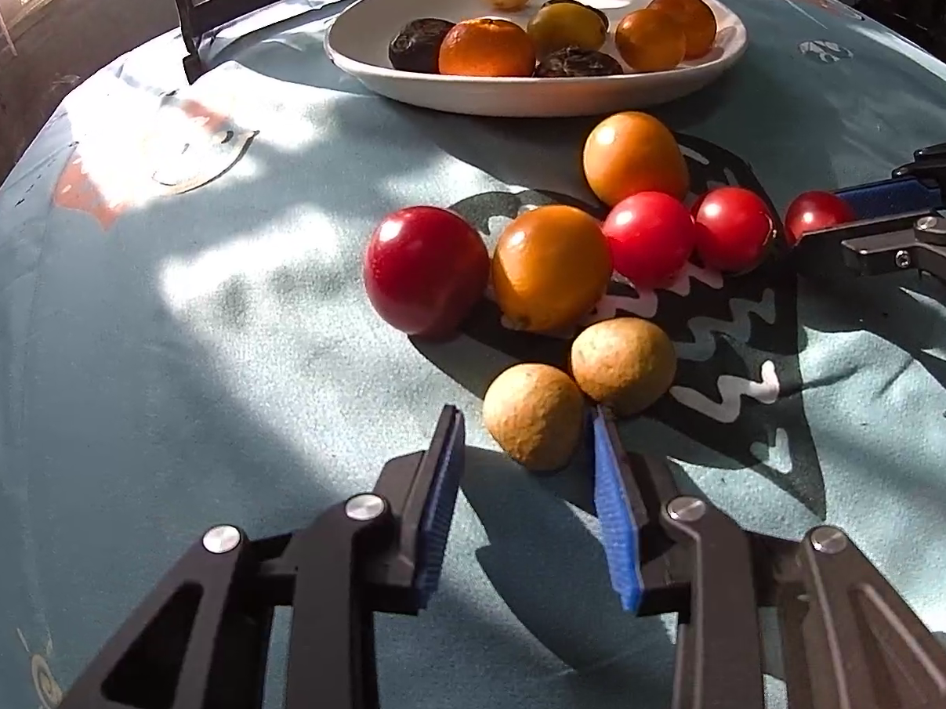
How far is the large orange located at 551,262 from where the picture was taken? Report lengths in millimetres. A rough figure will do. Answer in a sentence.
I'd say 132 mm.
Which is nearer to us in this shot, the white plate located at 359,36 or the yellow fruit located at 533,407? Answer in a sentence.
The yellow fruit is nearer.
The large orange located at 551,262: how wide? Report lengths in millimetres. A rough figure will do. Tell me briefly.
roughly 35 mm
